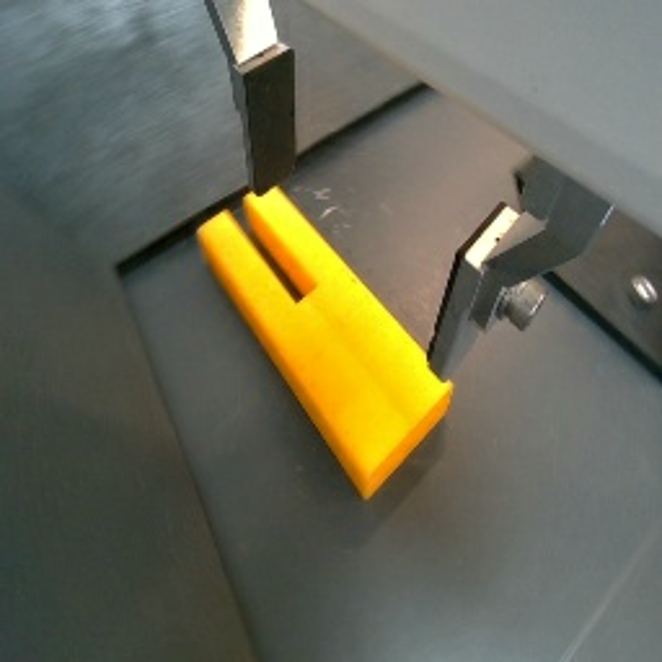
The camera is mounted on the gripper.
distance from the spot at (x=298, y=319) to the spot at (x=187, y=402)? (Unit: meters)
0.066 meters
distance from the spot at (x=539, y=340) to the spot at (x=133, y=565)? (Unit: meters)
0.202 meters
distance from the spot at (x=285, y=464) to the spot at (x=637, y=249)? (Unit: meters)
0.217 meters
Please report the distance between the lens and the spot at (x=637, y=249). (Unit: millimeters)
229 millimeters
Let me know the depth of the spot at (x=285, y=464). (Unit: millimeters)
189 millimeters
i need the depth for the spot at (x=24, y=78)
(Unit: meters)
0.224 meters
